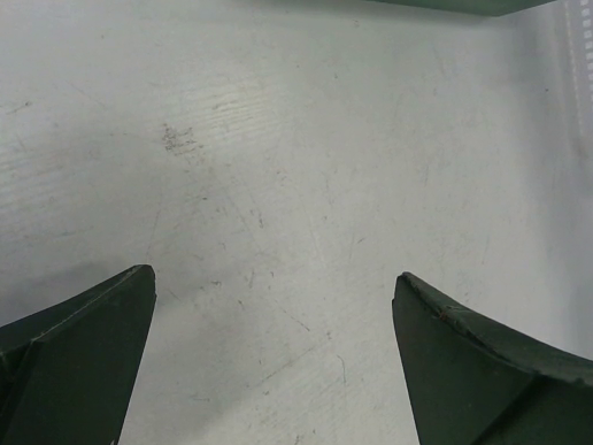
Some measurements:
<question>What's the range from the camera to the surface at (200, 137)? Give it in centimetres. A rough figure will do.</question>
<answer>21 cm, roughly.</answer>
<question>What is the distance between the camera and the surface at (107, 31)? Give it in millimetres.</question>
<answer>Its depth is about 178 mm.</answer>
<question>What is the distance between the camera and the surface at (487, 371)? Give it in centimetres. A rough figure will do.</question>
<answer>I'd say 8 cm.</answer>
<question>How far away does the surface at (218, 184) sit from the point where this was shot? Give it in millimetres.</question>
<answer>About 211 mm from the camera.</answer>
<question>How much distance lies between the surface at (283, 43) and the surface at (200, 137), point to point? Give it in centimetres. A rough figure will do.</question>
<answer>Estimated: 7 cm.</answer>
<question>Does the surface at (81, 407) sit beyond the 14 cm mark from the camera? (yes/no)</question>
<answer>no</answer>
